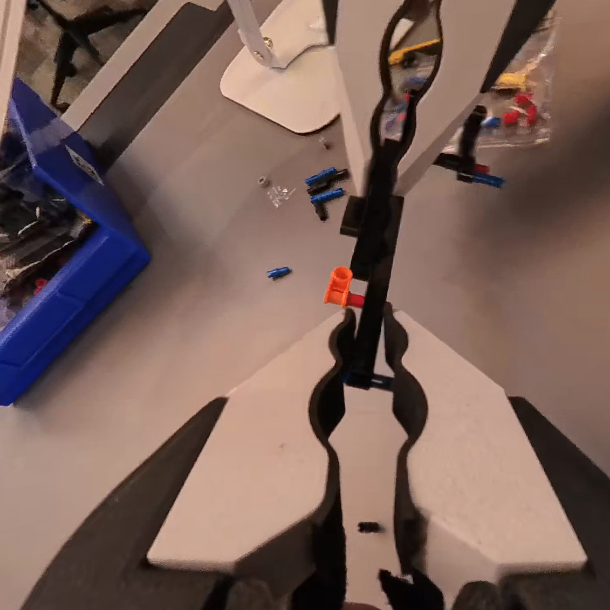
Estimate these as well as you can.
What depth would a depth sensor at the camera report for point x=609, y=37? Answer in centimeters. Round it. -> 25
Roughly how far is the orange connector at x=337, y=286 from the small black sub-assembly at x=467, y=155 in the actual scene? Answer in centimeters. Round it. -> 12
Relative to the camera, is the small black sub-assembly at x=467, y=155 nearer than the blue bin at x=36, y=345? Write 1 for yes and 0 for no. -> 1
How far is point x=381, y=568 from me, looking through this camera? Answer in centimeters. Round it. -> 19
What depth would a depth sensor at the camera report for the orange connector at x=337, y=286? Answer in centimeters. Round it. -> 16
